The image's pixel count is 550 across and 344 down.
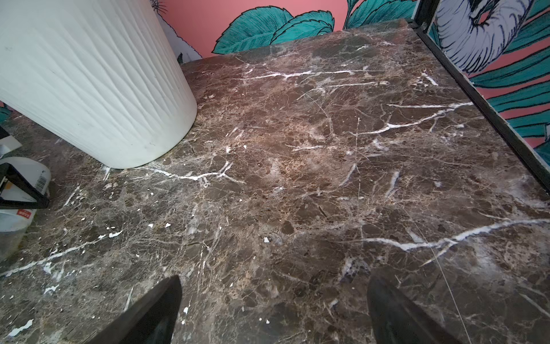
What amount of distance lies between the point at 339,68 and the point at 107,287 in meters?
0.51

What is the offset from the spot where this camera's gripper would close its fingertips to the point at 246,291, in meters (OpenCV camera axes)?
(-0.028, 0.069, 0.123)

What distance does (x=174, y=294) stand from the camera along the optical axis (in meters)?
0.09

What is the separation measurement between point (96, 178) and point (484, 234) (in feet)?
1.90

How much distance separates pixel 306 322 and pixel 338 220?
10.9cm

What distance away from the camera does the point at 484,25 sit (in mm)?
347

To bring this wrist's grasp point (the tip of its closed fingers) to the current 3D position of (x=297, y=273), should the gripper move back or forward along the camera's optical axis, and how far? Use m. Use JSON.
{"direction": "forward", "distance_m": 0.123}

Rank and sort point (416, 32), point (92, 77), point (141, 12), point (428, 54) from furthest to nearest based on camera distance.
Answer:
1. point (416, 32)
2. point (428, 54)
3. point (141, 12)
4. point (92, 77)

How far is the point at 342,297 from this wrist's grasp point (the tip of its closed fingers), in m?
0.14

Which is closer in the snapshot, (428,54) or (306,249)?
(306,249)

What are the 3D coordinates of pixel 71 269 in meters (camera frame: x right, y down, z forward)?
(-0.285, 0.120, 0.271)

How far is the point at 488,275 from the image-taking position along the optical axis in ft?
0.61

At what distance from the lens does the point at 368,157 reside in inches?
10.90

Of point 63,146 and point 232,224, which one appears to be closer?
point 232,224

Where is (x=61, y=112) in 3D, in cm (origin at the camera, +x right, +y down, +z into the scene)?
(-25.6, -7.5, 23.3)

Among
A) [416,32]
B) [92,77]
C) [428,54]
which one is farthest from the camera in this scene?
[416,32]

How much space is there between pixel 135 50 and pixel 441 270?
427 millimetres

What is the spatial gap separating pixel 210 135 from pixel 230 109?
7.0cm

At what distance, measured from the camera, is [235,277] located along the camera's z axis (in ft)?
0.74

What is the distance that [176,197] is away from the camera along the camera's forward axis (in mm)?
302

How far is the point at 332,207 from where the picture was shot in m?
0.25

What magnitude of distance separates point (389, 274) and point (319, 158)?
0.16 meters

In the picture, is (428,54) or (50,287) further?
(428,54)

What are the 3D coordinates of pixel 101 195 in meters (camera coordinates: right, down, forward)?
(-0.296, 0.027, 0.333)

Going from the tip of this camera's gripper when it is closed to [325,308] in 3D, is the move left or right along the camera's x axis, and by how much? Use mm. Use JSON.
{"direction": "right", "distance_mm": 55}

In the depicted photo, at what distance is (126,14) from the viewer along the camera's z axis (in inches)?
8.99

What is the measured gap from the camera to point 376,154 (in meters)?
0.28
